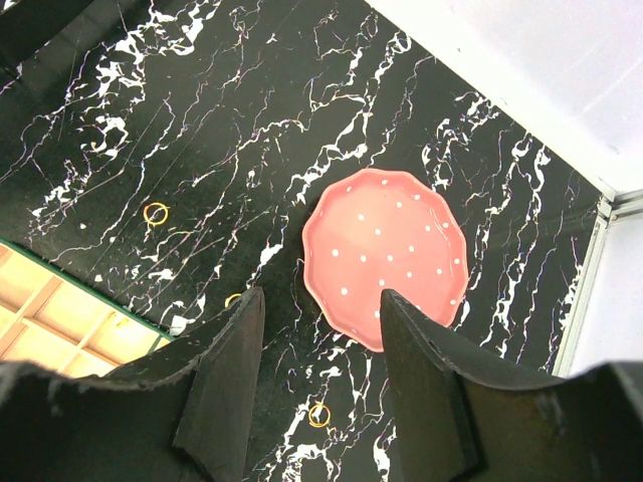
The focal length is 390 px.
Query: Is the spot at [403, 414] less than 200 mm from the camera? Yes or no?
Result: yes
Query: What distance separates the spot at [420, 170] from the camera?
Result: About 47.9 cm from the camera.
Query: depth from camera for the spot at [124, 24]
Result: Estimated at 39.0 cm.
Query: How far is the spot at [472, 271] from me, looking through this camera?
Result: Maybe 48.0 cm.
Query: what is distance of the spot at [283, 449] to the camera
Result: The depth is 37.2 cm.
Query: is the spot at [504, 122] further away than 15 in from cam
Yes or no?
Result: yes
